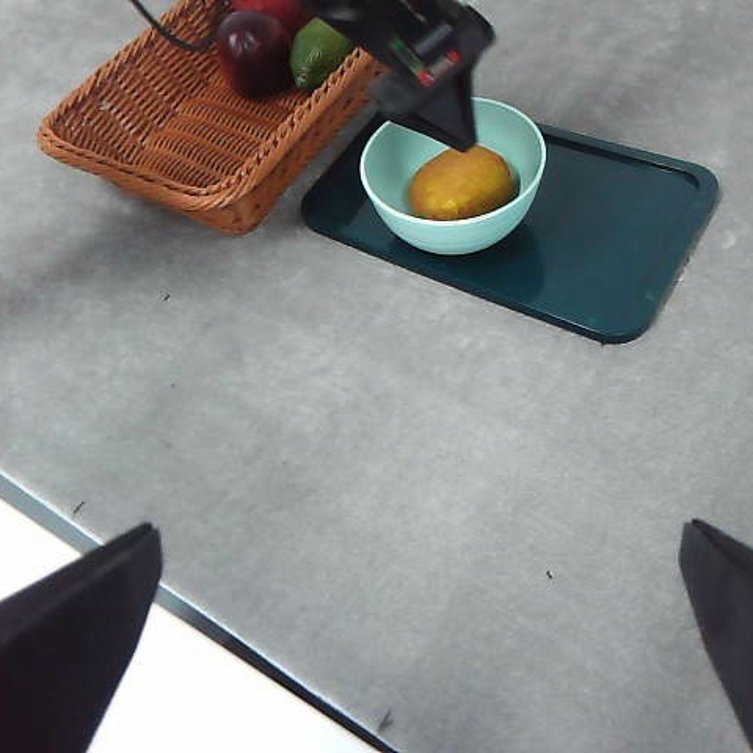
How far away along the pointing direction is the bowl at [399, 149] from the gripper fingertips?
About 40.9 centimetres along the axis.
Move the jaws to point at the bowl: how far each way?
The offset is 1.5 centimetres to the left and 4.0 centimetres up.
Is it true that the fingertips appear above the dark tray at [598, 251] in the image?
No.
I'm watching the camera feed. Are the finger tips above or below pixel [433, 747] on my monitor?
In the photo, the finger tips are above pixel [433, 747].
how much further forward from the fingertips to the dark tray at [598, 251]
36.7 centimetres forward.
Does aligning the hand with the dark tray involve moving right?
Yes
